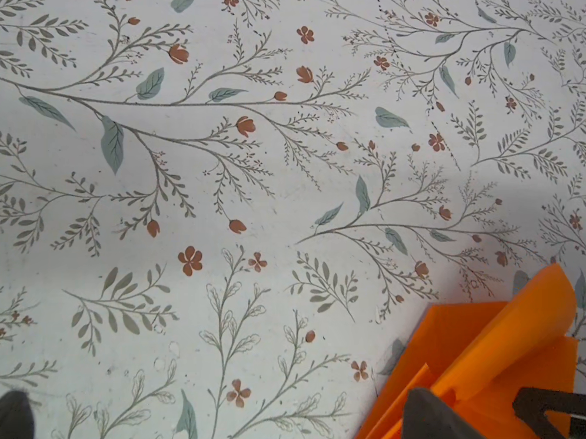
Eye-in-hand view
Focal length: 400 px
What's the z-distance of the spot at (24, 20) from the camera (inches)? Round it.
10 inches
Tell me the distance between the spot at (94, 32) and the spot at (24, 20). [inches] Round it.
2 inches
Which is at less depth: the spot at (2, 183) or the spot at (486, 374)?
the spot at (2, 183)
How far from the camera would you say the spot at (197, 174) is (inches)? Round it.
11 inches
